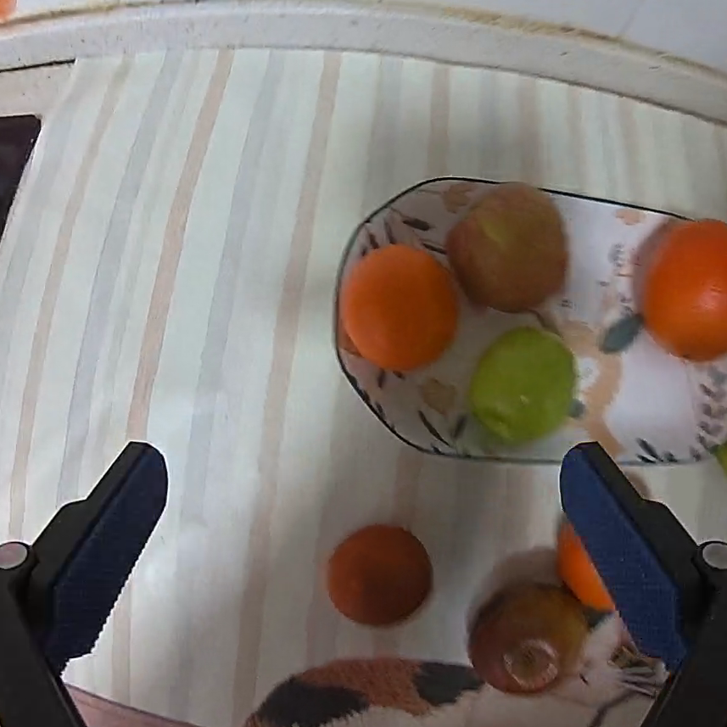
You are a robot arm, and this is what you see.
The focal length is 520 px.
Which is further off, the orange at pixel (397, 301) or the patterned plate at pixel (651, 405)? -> the patterned plate
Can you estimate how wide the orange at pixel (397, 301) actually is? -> about 5.7 cm
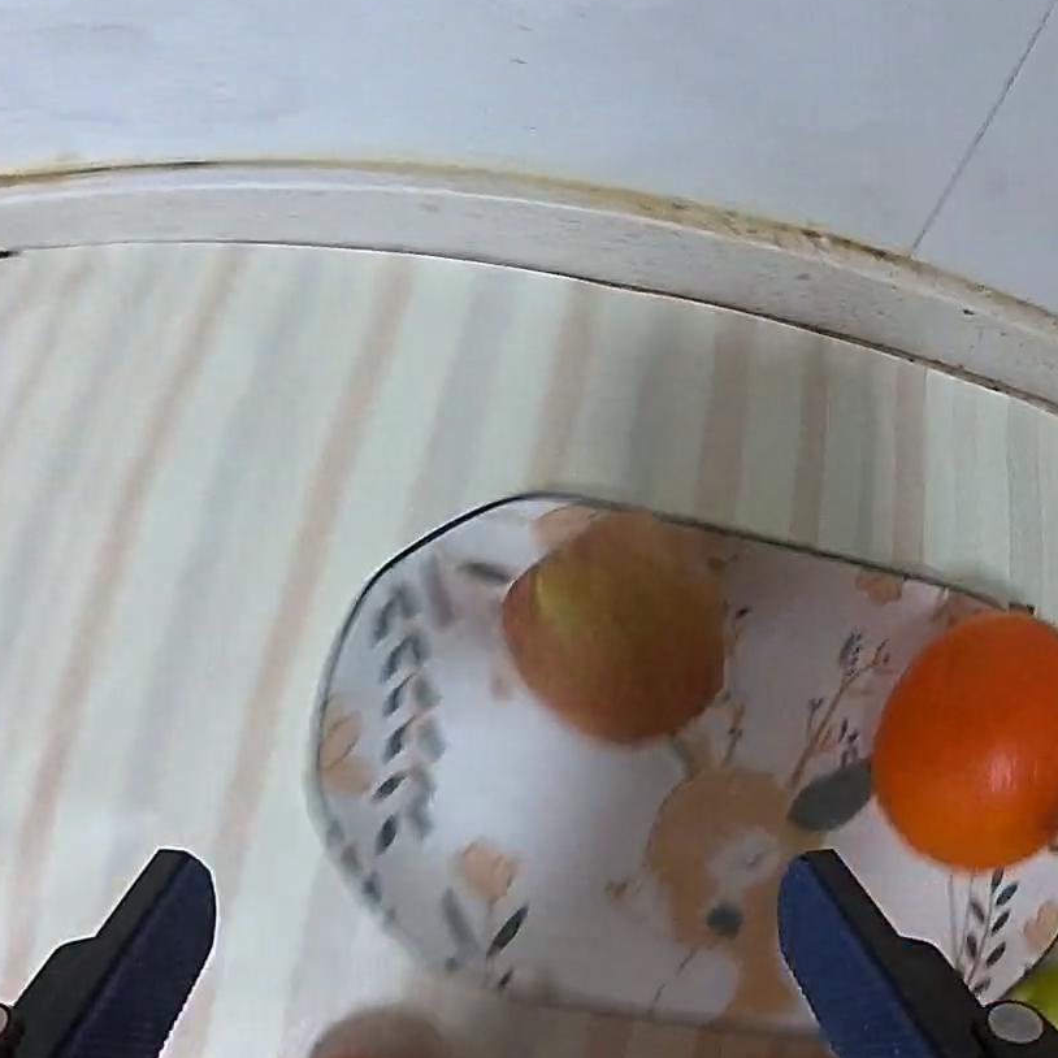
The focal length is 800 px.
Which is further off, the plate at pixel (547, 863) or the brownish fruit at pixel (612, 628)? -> the plate
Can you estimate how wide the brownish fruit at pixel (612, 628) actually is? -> about 6.1 cm
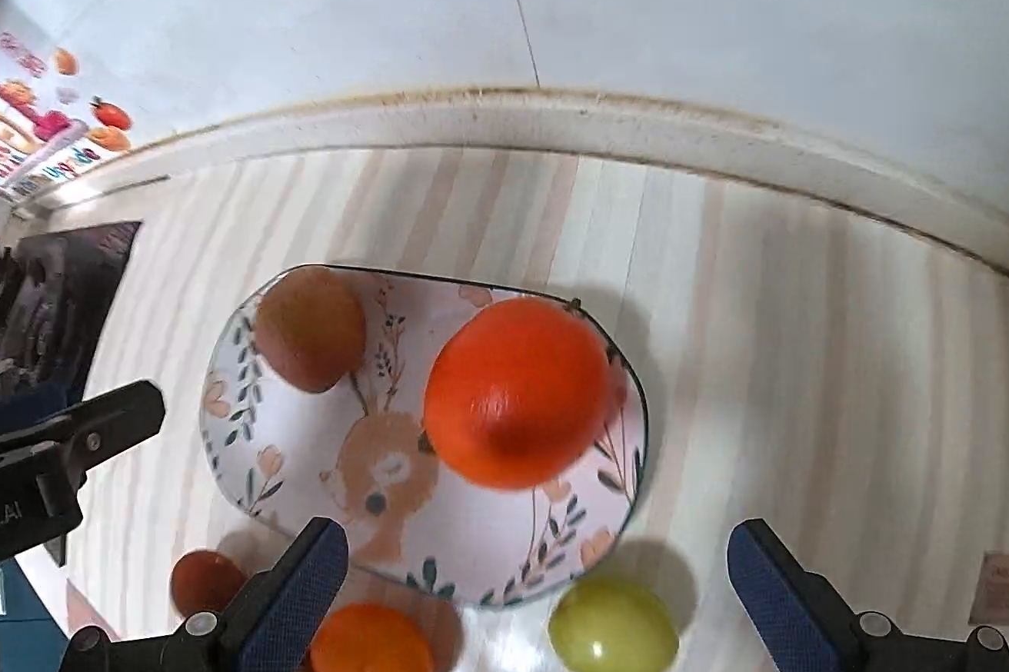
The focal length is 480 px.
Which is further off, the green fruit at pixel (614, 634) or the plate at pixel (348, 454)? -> the plate
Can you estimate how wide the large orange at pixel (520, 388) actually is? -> about 8.4 cm
